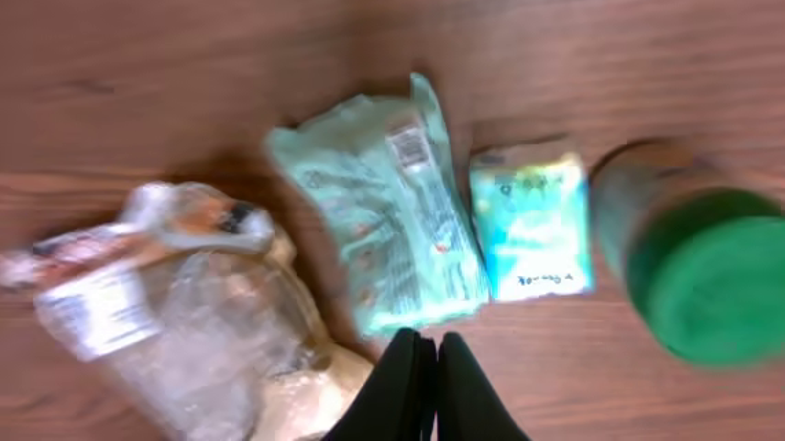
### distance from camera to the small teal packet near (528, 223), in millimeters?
209 mm

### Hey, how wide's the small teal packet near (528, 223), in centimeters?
5.3 cm

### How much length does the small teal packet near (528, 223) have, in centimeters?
7.7 cm

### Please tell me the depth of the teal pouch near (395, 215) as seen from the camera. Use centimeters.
21.3 cm

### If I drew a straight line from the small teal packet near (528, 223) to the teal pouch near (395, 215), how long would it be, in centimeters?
6.3 cm

